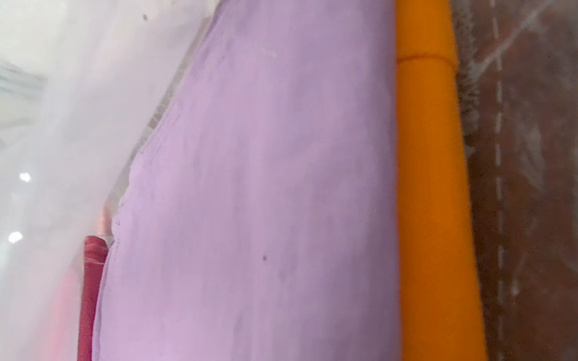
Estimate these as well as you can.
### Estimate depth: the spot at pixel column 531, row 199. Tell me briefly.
Looks like 10.6 cm.

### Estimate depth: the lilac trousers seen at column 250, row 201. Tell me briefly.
Looks like 10.9 cm.

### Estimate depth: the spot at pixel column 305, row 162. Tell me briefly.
Looks like 9.4 cm.

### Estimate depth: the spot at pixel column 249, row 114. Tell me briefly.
Looks like 12.4 cm.

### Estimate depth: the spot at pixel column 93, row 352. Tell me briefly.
Looks like 29.0 cm.

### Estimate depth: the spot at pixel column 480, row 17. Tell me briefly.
Looks like 13.3 cm.

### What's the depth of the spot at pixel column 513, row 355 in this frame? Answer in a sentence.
The depth is 9.8 cm.

